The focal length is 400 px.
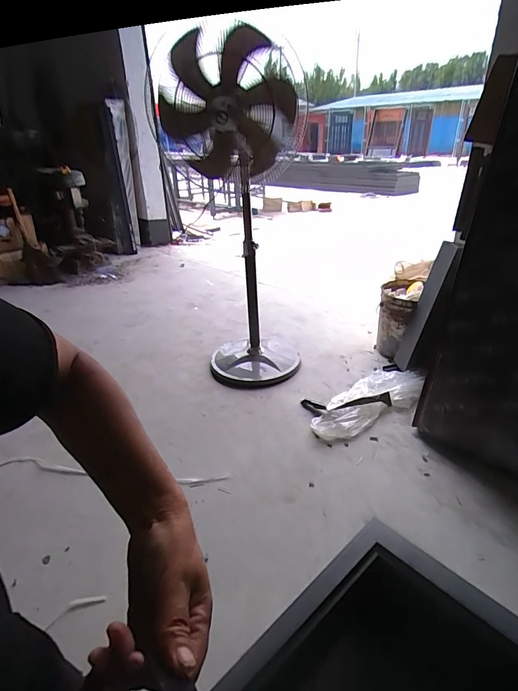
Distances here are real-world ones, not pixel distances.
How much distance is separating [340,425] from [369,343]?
2.544ft

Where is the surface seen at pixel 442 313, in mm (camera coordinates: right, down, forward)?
(742, -131, 1606)

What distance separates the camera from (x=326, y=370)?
1.91 metres

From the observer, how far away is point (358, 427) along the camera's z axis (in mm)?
1507

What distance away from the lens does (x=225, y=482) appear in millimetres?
1294

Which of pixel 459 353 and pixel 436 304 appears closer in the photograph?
pixel 459 353

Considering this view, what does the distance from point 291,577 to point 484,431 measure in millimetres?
794

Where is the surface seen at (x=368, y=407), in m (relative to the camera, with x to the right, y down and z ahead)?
(0.435, 0.246, 1.572)

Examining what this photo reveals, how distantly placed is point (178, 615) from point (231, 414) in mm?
1376

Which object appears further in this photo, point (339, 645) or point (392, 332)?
point (392, 332)

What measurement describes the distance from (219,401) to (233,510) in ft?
1.86

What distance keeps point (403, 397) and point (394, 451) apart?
0.31 metres

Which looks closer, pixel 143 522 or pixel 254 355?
pixel 143 522

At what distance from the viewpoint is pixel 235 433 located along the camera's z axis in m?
1.50

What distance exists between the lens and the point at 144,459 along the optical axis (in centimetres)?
38.0

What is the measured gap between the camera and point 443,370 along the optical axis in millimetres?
1382

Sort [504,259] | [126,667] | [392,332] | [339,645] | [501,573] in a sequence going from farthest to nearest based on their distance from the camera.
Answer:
1. [392,332]
2. [504,259]
3. [501,573]
4. [339,645]
5. [126,667]

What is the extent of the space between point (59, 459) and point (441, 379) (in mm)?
1376

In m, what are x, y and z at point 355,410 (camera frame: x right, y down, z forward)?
(0.384, 0.257, 1.572)

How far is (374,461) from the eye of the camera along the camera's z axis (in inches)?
54.68

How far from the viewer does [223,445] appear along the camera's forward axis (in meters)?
1.44

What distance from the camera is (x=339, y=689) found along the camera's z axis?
2.477ft

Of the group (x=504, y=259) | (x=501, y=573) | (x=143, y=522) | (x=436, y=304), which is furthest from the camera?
(x=436, y=304)
